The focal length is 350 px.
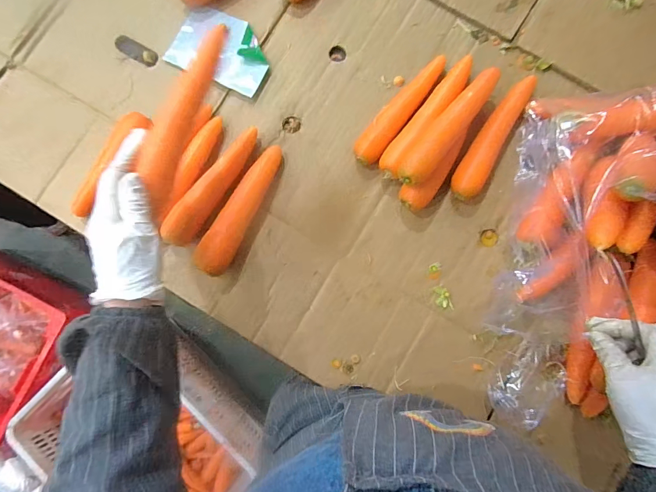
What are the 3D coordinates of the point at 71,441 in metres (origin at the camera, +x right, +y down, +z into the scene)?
(-0.197, 0.150, 0.272)

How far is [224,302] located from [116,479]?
209 mm

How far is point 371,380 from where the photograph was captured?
429 mm

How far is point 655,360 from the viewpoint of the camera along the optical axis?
31.3cm

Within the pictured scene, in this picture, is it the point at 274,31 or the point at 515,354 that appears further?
the point at 274,31

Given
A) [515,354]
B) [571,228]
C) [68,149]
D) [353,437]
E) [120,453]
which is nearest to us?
[353,437]

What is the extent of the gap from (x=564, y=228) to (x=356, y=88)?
1.014 ft

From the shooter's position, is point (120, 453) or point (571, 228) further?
point (571, 228)

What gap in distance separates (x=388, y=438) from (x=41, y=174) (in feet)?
1.752

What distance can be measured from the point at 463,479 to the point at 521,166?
390mm

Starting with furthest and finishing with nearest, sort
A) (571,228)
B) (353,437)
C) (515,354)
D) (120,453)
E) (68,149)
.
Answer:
1. (68,149)
2. (515,354)
3. (571,228)
4. (120,453)
5. (353,437)

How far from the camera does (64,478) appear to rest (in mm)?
263

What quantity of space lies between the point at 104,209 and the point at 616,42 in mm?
643

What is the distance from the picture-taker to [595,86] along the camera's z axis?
1.504ft

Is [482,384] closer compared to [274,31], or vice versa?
[482,384]

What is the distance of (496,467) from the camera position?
7.85 inches

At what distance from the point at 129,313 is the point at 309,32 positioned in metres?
0.424

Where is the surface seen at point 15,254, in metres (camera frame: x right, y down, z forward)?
(-1.219, 0.033, 1.381)

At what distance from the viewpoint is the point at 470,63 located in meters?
0.454

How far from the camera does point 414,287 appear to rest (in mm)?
446

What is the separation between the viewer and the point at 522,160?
1.482 feet

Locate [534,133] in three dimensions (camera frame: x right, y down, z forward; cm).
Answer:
(25.6, -13.9, 43.8)

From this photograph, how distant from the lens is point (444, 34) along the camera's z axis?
48.4 centimetres
